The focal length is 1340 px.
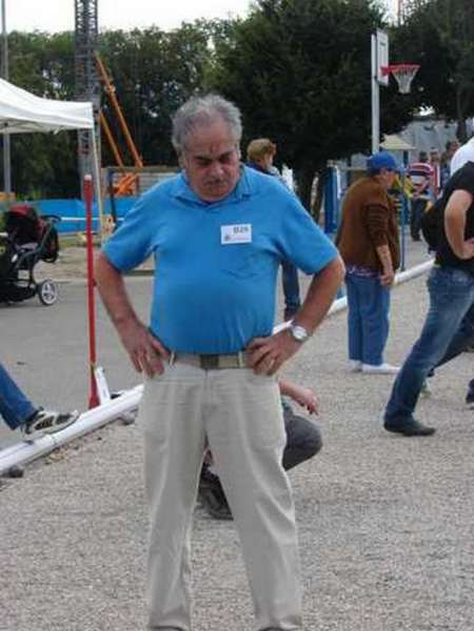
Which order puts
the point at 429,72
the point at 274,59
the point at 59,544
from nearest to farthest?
the point at 59,544
the point at 274,59
the point at 429,72

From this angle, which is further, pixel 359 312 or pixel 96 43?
pixel 96 43

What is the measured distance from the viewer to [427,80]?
43.2m

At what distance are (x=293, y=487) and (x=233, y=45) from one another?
31.9 m

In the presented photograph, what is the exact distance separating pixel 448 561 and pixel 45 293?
42.1 ft

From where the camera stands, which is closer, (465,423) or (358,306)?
(465,423)

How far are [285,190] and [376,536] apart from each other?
2.17 meters

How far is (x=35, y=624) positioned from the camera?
4.77m

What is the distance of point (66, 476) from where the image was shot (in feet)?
23.6

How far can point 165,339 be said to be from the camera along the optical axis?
13.7ft

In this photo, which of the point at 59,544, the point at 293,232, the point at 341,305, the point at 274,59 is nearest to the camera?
the point at 293,232

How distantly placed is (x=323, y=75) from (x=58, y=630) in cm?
3252

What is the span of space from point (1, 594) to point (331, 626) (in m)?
1.32

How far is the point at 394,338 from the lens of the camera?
13.0 meters

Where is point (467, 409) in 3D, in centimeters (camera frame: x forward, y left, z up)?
(905, -156, -64)

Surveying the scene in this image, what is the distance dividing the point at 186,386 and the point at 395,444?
3943 mm

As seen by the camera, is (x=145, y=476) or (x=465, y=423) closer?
(x=145, y=476)

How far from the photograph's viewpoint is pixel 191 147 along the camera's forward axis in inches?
159

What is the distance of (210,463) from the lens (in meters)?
5.98

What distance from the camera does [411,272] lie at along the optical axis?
810 inches

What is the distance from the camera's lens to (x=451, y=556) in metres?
5.47

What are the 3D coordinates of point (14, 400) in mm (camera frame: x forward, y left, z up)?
(7531, 1256, -478)

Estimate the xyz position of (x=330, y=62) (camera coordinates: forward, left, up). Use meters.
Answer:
(36.84, -2.57, 6.99)
